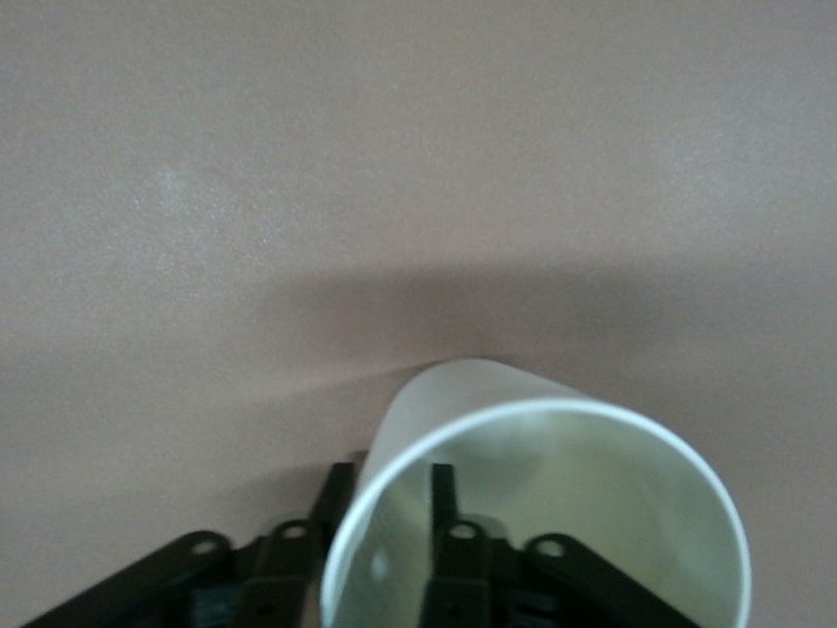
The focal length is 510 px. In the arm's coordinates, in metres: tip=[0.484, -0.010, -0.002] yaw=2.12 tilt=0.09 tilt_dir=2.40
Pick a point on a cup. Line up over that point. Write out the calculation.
Cup: at (551, 458)
Where the gripper would land: (390, 511)
Gap right in the image ≈ 0.054 m
Gap up in the image ≈ 0.015 m
Image right, in the arm's axes = (cos(yaw), sin(yaw)) = (cos(2.12), sin(2.12)) = (-0.522, 0.853)
Image up, in the arm's axes = (-sin(yaw), cos(yaw)) = (-0.853, -0.522)
Move = gap right × image right + gap up × image up = 0.054 × (-0.522, 0.853) + 0.015 × (-0.853, -0.522) = (-0.041, 0.038) m
Goal = tip + move = (0.484, -0.010) + (-0.041, 0.038) = (0.443, 0.028) m
Length of the move = √((-0.041)² + 0.038²) = 0.056 m
Lined up to begin with (within 0.02 m)? 0.056 ≥ 0.02, so no
